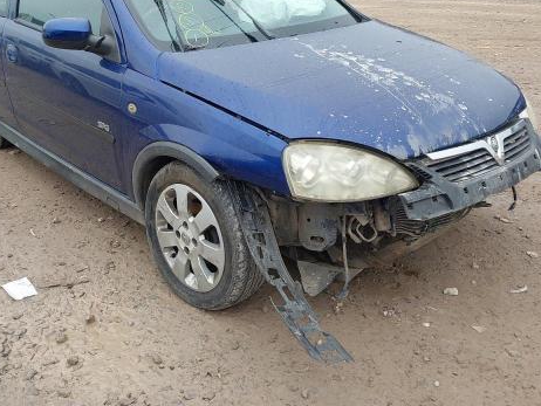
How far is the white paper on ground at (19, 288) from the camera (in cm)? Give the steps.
Edges: (6, 293), (33, 285)
True size ≈ 15.0 cm
Apparent size = √((33 - 6)² + (293 - 285)²) = 28 px
Focal length ≈ 620 px
Distance from the camera = focal length × true size / apparent size = 620 × 15.0 / 28 = 332.1 cm
